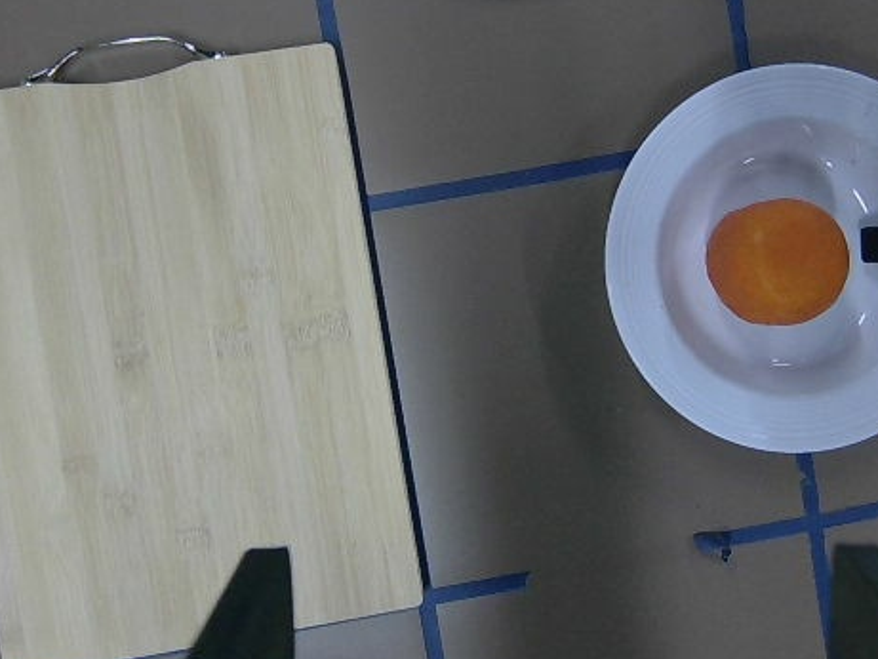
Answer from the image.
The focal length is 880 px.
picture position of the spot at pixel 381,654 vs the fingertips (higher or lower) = lower
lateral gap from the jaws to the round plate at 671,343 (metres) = right: 0.09
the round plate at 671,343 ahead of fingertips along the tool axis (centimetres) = 35
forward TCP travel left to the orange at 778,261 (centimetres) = 31
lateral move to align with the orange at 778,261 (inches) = right: 5
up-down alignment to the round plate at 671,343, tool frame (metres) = down: 0.03
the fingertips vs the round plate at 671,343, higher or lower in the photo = lower
